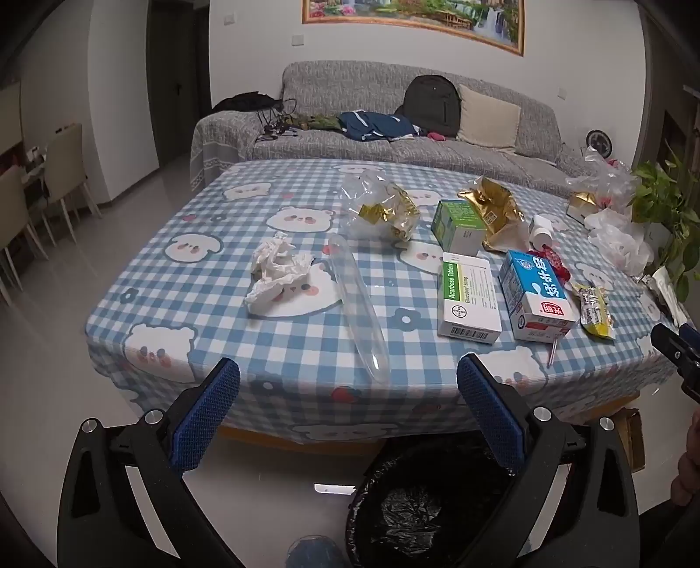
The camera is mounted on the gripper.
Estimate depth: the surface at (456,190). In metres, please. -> About 0.537 metres from the camera.
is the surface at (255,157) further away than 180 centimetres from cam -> No.
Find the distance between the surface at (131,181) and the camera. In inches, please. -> It's about 73.9 inches away.
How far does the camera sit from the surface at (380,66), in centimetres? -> It's about 124.1 centimetres away.
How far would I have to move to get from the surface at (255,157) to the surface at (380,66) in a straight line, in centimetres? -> approx 102.7 centimetres
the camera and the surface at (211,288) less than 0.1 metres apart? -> No.
